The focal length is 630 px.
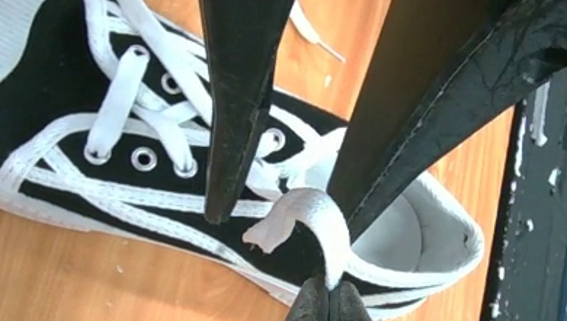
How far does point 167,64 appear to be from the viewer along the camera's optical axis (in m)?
0.245

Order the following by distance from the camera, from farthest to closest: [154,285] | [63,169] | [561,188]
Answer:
[561,188] → [154,285] → [63,169]

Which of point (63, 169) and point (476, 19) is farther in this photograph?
point (63, 169)

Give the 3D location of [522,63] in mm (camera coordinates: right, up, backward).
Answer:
(42, 17, -110)

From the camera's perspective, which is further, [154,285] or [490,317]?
[490,317]

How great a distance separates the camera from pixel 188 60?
248mm

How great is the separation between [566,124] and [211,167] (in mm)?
364

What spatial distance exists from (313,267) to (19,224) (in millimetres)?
117

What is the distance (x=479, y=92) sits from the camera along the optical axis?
117 millimetres

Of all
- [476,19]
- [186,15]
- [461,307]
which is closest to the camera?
[476,19]

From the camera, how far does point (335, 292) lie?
0.432 ft

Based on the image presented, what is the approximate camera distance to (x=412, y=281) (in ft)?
0.780

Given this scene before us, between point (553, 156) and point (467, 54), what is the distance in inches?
13.66

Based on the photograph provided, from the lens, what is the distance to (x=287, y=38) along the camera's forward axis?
1.091ft

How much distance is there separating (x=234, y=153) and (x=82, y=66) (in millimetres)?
123

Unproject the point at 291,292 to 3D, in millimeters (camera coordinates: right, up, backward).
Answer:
(4, -55, -260)

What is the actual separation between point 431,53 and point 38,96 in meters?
0.154

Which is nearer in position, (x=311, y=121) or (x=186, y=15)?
(x=311, y=121)

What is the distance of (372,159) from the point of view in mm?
141

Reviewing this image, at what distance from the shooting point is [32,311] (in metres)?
0.249

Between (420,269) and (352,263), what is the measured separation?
0.237ft

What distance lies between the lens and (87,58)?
24.0 centimetres

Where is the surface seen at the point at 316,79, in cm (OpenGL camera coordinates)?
(1.8, 4.2, -33.7)
